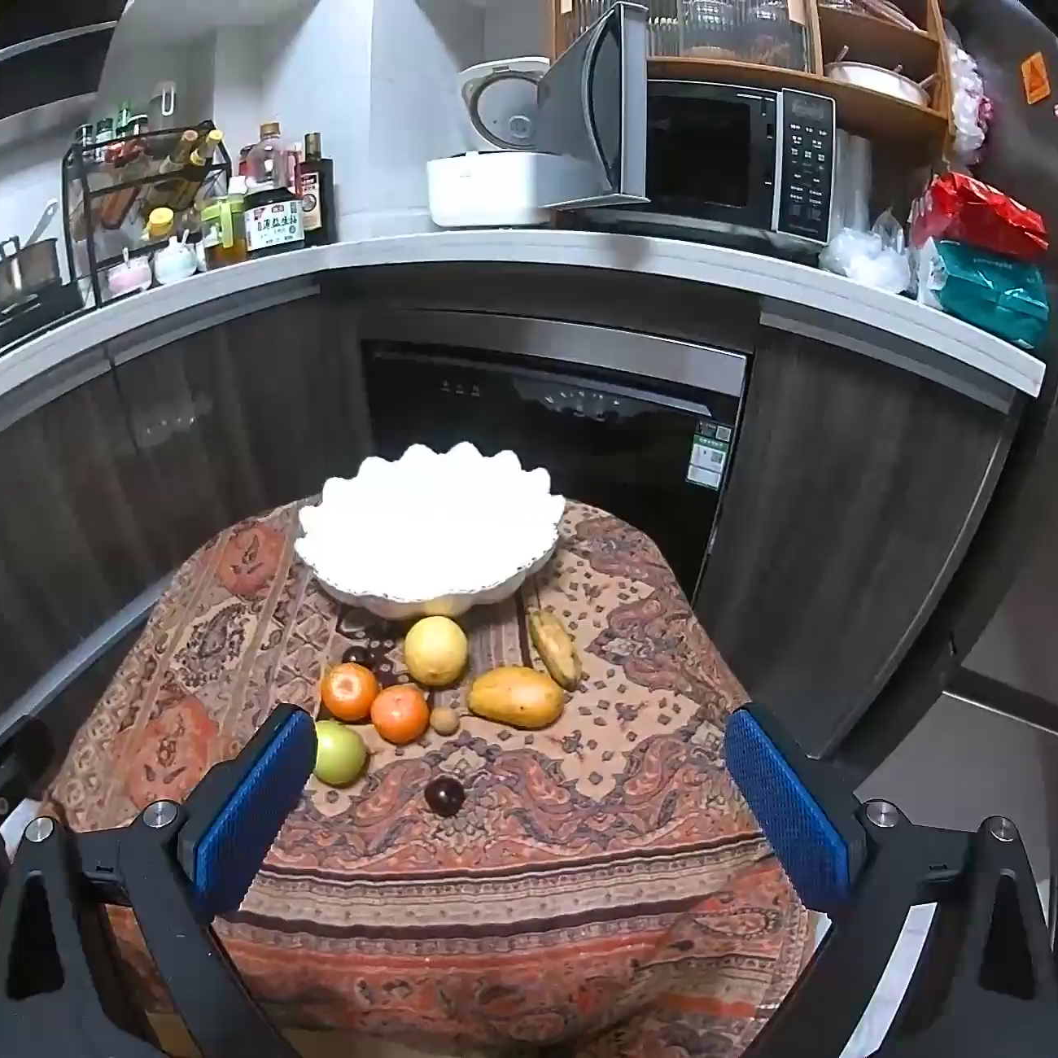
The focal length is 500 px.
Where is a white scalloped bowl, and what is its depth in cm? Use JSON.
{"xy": [423, 534], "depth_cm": 58.8}
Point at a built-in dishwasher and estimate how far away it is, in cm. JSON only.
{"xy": [631, 420], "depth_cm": 60.1}
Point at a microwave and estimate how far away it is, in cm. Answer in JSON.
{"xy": [740, 163], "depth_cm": 50.4}
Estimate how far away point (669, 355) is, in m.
0.527
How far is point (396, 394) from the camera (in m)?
0.773
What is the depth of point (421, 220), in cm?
85.7
